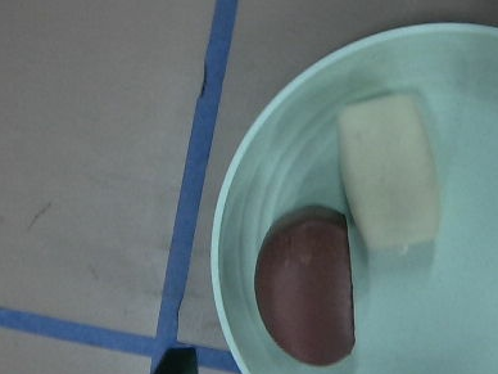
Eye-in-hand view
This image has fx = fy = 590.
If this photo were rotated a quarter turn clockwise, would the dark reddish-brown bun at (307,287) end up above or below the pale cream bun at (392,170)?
Above.
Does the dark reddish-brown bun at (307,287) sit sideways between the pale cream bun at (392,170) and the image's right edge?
No.
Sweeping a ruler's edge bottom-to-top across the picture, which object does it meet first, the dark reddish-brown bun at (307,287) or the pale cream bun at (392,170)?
The dark reddish-brown bun.
